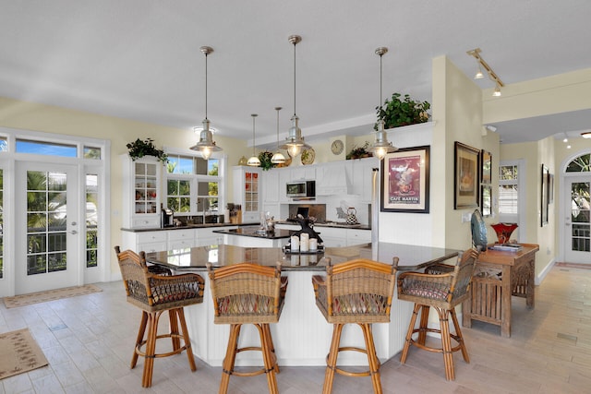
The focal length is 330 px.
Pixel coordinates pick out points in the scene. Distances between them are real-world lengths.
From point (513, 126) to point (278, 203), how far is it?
4.74m

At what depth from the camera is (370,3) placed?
248 centimetres

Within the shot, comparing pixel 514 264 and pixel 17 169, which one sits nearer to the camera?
pixel 514 264

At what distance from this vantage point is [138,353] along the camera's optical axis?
2582 mm

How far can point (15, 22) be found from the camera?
9.01ft

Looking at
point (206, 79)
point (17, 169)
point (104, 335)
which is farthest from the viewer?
point (17, 169)

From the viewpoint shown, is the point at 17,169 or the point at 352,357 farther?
the point at 17,169

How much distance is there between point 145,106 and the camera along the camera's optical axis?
508 centimetres

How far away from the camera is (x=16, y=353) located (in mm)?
2977

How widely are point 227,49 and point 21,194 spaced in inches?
155

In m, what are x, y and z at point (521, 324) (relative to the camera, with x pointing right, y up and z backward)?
(2.51, -1.42, -3.71)

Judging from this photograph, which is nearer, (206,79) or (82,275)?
(206,79)

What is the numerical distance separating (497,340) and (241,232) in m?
3.59

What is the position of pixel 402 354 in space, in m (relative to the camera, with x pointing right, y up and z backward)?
(0.90, -1.33, -2.80)

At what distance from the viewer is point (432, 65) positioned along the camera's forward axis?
3482 mm

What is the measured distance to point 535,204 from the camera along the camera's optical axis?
18.2 ft

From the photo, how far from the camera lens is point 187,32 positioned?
9.63 feet

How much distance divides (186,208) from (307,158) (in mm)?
2733

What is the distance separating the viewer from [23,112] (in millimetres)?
4840

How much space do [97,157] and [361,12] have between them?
496 cm

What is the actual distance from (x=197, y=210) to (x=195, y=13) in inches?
189

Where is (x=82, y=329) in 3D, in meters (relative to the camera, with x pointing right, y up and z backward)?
(-2.24, -1.40, -3.51)

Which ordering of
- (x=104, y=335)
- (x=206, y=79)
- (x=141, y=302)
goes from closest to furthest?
(x=141, y=302)
(x=104, y=335)
(x=206, y=79)
